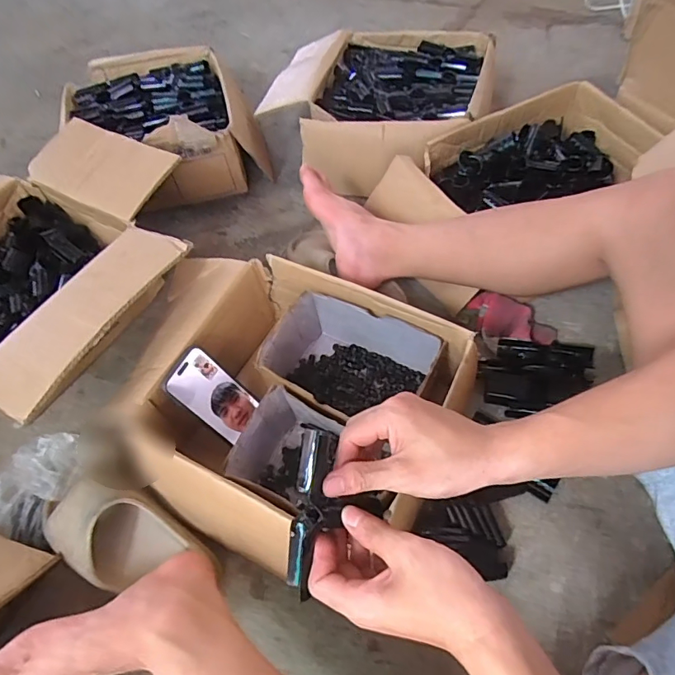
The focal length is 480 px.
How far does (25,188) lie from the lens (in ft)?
2.812

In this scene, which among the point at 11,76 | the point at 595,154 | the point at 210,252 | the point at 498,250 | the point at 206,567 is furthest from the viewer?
the point at 11,76

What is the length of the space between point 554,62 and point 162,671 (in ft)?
4.458

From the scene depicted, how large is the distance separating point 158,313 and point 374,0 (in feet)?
4.025

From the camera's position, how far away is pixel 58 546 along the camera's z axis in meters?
0.554

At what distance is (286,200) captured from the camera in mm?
956

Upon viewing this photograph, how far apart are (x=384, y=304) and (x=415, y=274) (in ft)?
0.339

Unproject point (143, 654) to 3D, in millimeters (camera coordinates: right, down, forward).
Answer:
(-176, 289, 433)

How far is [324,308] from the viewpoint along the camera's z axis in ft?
2.241

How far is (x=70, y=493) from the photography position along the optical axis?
0.579m

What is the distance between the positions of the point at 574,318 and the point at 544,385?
157mm

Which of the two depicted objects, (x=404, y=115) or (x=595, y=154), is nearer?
(x=595, y=154)

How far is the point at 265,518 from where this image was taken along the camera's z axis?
0.484 meters

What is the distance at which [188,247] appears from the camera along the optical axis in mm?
677

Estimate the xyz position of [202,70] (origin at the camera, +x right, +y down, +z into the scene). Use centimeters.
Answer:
(-29.1, -57.7, 107.1)

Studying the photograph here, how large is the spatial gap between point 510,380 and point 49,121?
4.112 feet

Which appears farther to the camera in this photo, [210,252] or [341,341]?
[210,252]

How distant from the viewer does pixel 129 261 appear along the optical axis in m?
0.682

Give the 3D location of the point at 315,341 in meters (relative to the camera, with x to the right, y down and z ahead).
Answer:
(-0.033, 0.006, 0.746)

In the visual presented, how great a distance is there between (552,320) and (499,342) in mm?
109

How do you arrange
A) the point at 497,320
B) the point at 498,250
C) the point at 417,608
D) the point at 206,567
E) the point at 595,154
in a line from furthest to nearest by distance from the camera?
the point at 595,154, the point at 497,320, the point at 498,250, the point at 206,567, the point at 417,608

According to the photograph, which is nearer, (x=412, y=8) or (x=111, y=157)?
(x=111, y=157)

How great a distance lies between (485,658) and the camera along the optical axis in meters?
0.280
